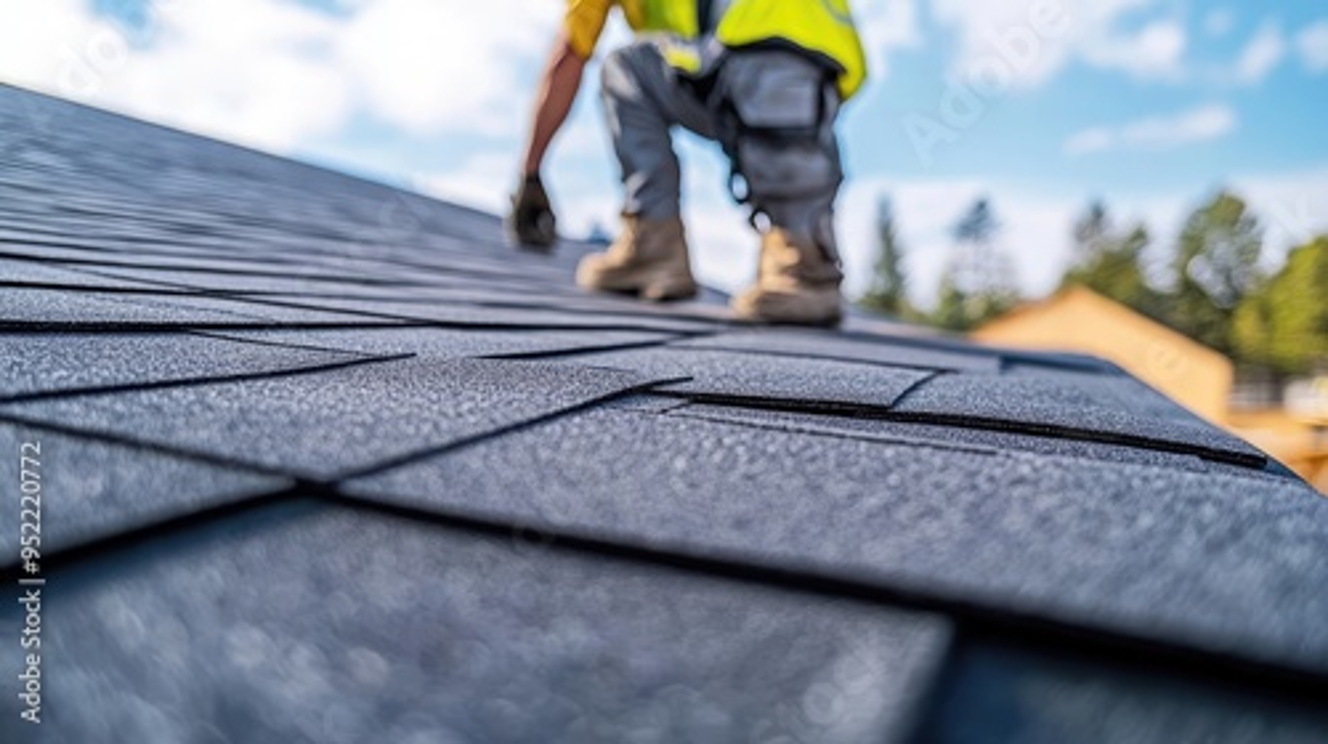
Question: From the camera's point of view, is the gray work pant more than 3800 millimetres away? Return a boolean.
Answer: False

Question: From the camera's point of view, is the tan work boot at 644,261 more than 4000 millimetres away? Return a boolean.
Answer: False

Question: From the camera's point of view, is the surface at 814,14 more than 3000 millimetres away? Return a boolean.
Answer: False

